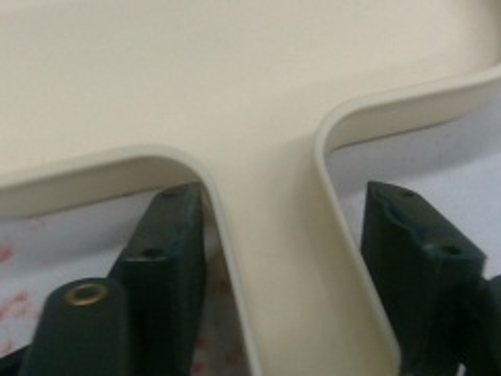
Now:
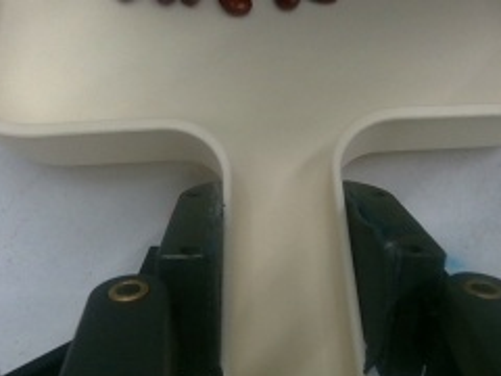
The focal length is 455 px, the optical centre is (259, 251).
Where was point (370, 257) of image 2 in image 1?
on the gripper
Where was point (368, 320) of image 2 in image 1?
on the gripper
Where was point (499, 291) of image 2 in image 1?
on the gripper
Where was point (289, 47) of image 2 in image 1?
out of view
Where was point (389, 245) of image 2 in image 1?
on the gripper
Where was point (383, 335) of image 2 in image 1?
on the gripper
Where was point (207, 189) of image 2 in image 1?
on the gripper
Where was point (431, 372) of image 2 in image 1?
on the gripper
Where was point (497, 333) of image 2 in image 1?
on the gripper
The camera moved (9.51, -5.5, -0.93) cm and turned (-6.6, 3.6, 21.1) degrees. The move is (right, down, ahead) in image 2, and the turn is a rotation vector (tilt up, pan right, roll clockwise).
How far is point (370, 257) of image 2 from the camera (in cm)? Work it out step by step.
Same point in image 1: it moves with the camera, so can't triangulate
Depth ≈ 7.8 cm
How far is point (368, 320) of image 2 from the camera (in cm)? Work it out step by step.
Same point in image 1: it moves with the camera, so can't triangulate
Depth ≈ 8.0 cm
